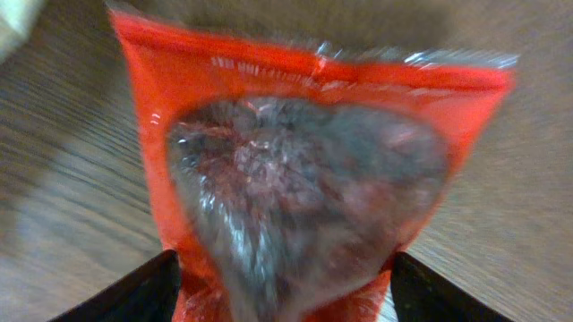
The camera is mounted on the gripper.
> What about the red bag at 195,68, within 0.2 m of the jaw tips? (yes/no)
yes
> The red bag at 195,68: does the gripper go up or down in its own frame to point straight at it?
up
